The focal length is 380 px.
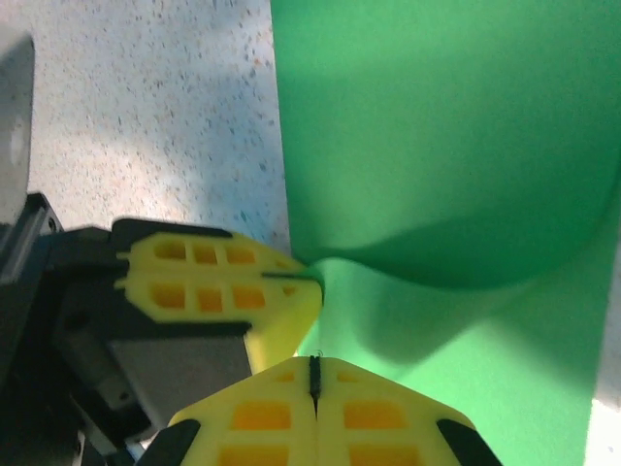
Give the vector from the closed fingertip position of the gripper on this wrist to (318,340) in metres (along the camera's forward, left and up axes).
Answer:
(0.053, -0.001, -0.005)

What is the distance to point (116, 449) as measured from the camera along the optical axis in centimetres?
11.5

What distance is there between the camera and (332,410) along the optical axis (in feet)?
0.217

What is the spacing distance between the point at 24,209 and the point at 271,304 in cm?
9.2

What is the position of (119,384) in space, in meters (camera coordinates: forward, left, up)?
(0.103, 0.052, -0.040)

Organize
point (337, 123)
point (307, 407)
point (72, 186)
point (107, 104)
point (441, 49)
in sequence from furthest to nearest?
point (72, 186)
point (107, 104)
point (337, 123)
point (441, 49)
point (307, 407)

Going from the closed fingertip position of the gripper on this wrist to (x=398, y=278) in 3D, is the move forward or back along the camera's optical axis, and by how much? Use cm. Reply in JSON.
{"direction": "forward", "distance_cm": 2.3}

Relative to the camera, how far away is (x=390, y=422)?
6.9 cm

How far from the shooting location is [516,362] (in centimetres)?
9.6

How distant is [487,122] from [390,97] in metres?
0.028

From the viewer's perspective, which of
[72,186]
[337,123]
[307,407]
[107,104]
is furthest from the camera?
[72,186]

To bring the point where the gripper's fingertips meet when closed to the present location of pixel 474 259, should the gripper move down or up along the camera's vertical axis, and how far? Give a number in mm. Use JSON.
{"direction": "up", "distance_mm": 29}

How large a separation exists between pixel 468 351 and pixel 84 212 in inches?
13.61

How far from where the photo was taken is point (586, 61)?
0.074m

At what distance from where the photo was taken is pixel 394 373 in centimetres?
12.3

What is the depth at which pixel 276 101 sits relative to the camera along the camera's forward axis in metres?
0.137

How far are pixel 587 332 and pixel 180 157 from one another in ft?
0.594

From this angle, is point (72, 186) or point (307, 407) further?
point (72, 186)

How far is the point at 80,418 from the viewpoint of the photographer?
0.347 ft

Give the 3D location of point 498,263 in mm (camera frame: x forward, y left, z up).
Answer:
(94, -46, -7)

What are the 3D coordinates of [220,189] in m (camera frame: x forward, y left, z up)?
(0.175, 0.042, 0.022)

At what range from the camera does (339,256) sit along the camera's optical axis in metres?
0.131

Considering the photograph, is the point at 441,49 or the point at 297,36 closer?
the point at 441,49

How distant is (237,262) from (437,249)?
68mm

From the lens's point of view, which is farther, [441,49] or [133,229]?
[133,229]

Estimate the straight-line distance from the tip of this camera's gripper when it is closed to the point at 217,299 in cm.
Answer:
3.9

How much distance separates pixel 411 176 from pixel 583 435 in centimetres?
7.5
